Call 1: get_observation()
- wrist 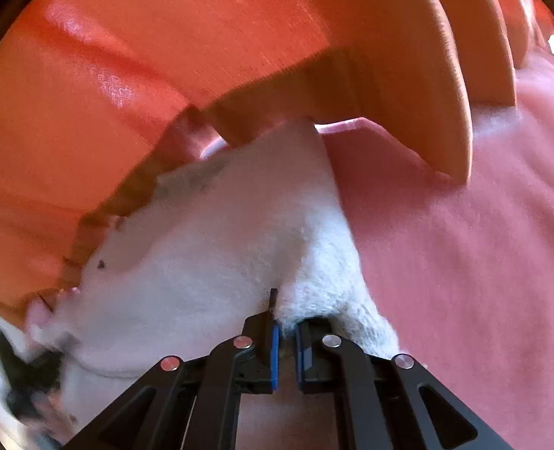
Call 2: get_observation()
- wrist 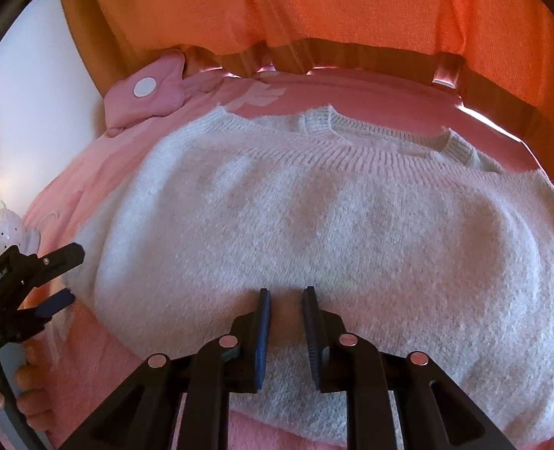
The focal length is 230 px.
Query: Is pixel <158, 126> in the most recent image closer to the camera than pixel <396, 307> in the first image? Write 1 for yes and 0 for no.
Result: 0
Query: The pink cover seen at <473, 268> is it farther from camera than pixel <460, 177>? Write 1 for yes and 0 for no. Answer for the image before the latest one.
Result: 0
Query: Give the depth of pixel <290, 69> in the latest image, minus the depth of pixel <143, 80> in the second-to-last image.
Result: 0.174 meters
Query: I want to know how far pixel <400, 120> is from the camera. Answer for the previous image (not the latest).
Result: about 0.155 meters
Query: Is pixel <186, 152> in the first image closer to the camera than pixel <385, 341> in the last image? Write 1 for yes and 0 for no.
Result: 0
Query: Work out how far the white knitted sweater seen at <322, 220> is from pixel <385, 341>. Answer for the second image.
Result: about 0.081 meters
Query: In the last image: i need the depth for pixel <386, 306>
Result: about 0.106 meters
